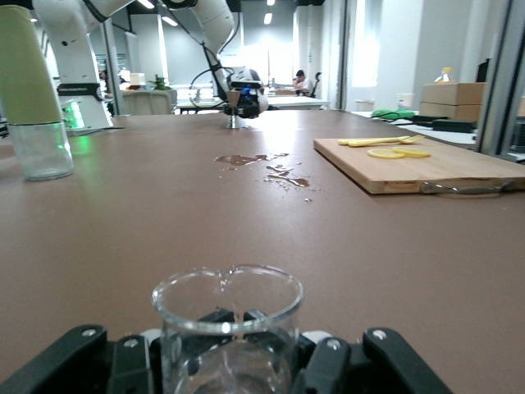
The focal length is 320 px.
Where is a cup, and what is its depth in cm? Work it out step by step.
Pixel: (230, 336)
Opposite edges: (162, 329), (298, 329)
Size in the image = 298 - 162 = 136 px
Real size ≈ 4.6 cm
Depth = focal length · real size / size in the image = 320 · 4.6 / 136 = 10.8 cm
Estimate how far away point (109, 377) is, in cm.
9.4
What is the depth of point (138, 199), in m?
0.380
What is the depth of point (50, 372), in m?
0.085
